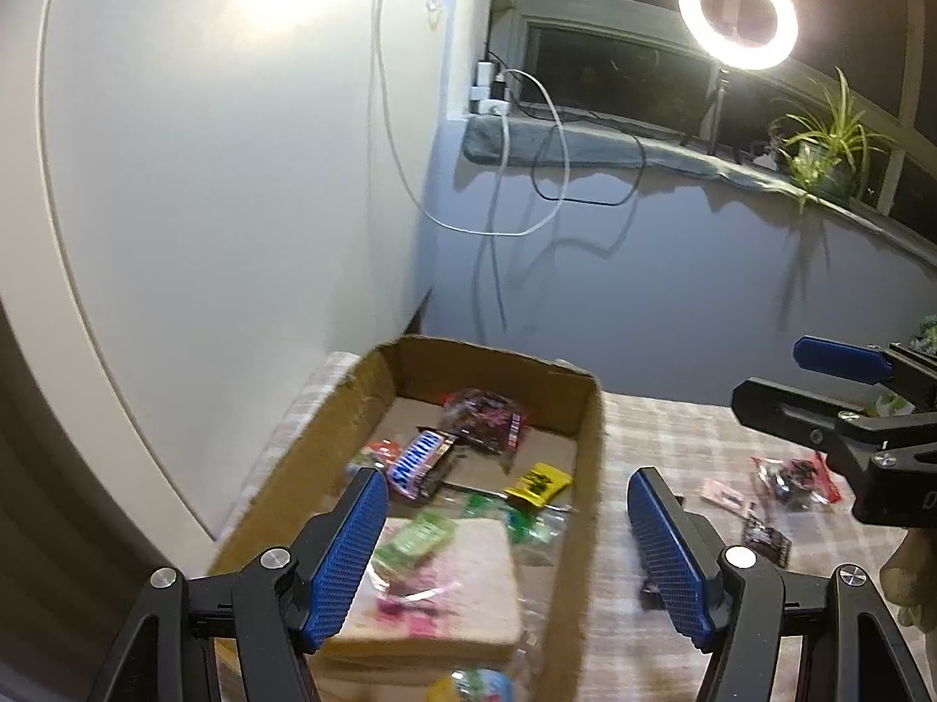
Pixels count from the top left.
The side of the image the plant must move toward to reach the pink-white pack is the left.
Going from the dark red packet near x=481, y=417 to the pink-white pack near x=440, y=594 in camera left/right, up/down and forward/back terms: 0.015 meters to the left, 0.076 meters down and 0.110 meters back.
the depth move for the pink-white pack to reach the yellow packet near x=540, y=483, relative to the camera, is farther
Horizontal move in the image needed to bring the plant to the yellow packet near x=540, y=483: left.
